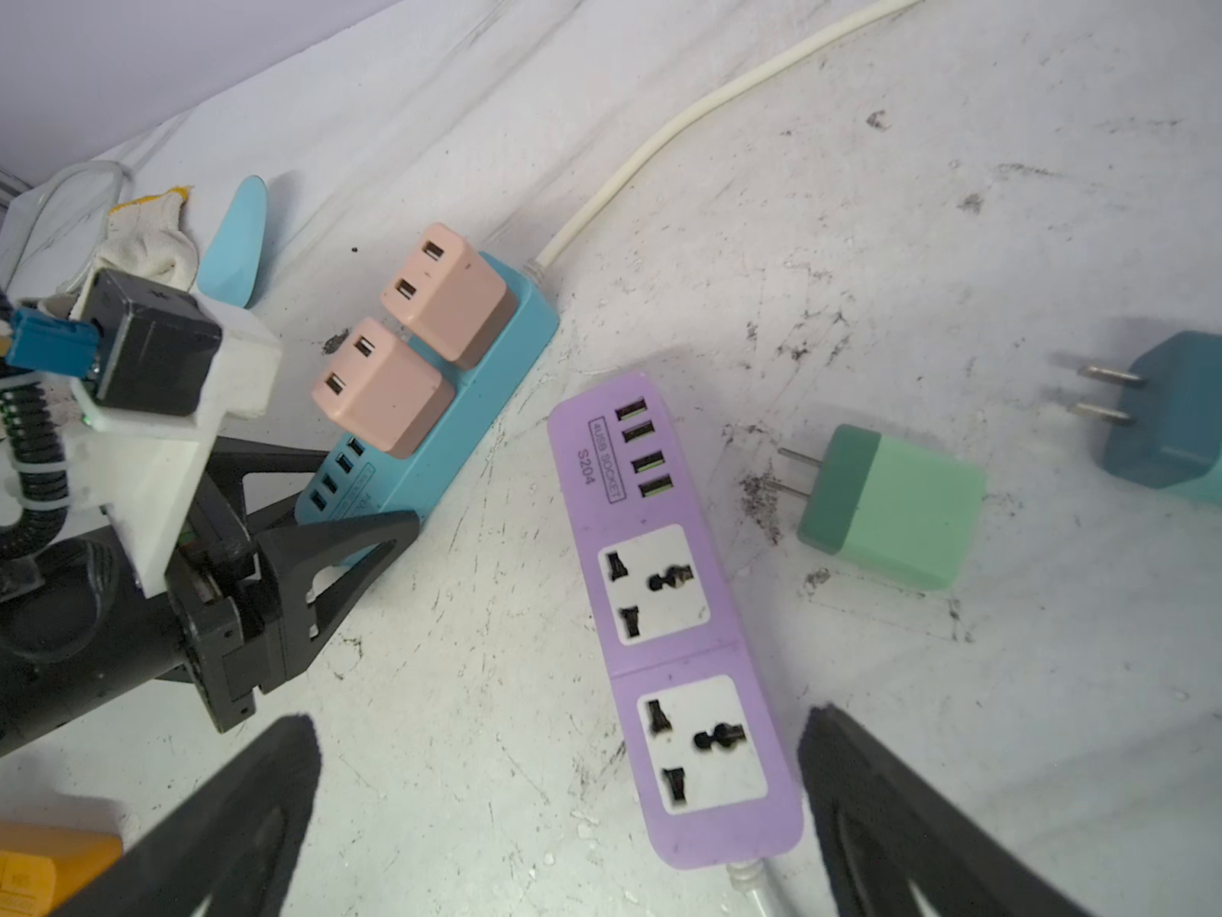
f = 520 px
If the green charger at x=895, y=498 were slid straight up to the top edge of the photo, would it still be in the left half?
No
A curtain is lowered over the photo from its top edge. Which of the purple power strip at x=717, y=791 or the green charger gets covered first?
The green charger
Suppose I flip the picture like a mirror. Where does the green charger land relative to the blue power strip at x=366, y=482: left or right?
Left
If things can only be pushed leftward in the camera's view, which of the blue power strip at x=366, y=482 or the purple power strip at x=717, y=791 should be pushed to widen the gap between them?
The blue power strip
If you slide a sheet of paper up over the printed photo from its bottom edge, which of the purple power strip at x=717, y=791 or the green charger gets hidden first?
The purple power strip
